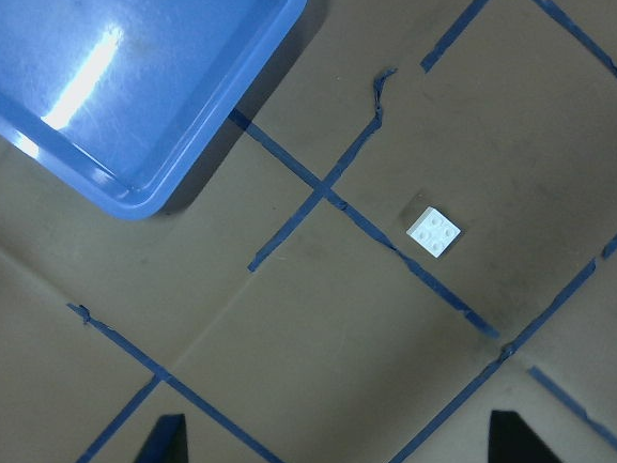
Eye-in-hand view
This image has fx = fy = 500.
**Question:** Which way is the blue tray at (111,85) from the fingertips, left or right, and how far? Give it in inches.
**Answer:** Left by 7 in

**Question:** From the camera, how far is the blue tray? Give it in inches.
**Answer:** 17 in

**Question:** Is moving up or moving down in the wrist cam view what aims the gripper at the blue tray?
**Answer:** Up

